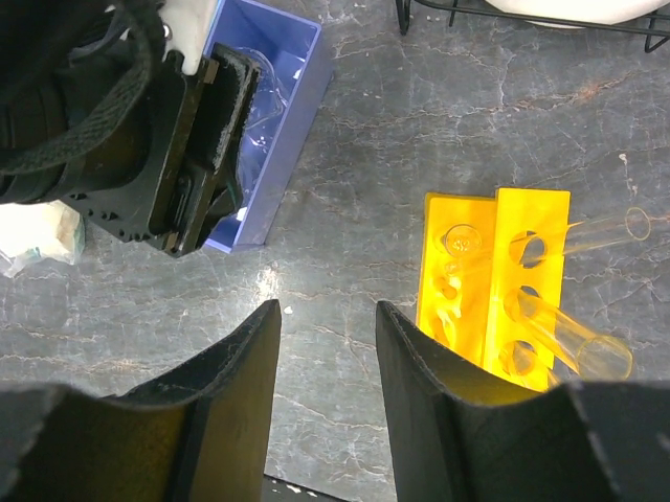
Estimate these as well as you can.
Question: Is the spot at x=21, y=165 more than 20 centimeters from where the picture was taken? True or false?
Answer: false

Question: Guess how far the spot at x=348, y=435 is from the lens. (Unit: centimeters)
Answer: 34.9

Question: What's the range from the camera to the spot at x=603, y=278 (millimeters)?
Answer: 309

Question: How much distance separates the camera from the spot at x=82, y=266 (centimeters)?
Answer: 39.5

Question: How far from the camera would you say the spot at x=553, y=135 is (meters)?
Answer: 0.313

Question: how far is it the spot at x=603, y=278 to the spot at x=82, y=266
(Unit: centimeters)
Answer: 45.9

